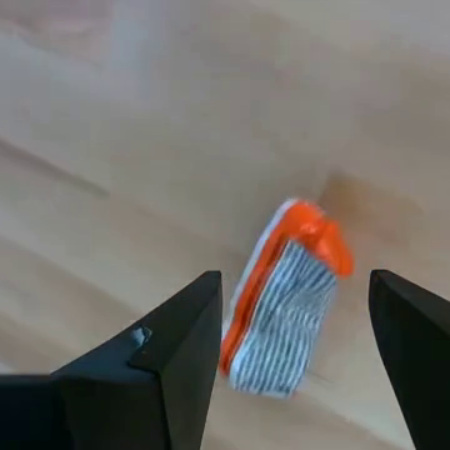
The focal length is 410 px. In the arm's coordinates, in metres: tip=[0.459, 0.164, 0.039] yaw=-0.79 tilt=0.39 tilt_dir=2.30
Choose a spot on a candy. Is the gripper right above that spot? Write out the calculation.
Candy: at (283, 299)
Where the gripper would land: (330, 255)
Error right in the image ≈ -0.013 m
Error up in the image ≈ -0.016 m
Image right, in the arm's axes = (cos(yaw), sin(yaw)) = (cos(-0.79), sin(-0.79)) = (0.704, -0.710)
Image up, in the arm's axes = (-sin(yaw), cos(yaw)) = (0.710, 0.704)
Move = error right × image right + error up × image up = -0.013 × (0.704, -0.710) + (-0.016) × (0.710, 0.704) = (-0.021, -0.002) m
Goal = tip + move = (0.459, 0.164) + (-0.021, -0.002) = (0.438, 0.162) m
Distance to move = √((-0.021)² + (-0.002)²) = 0.021 m
Lined up (within 0.02 m)? 0.021 ≥ 0.02, so no
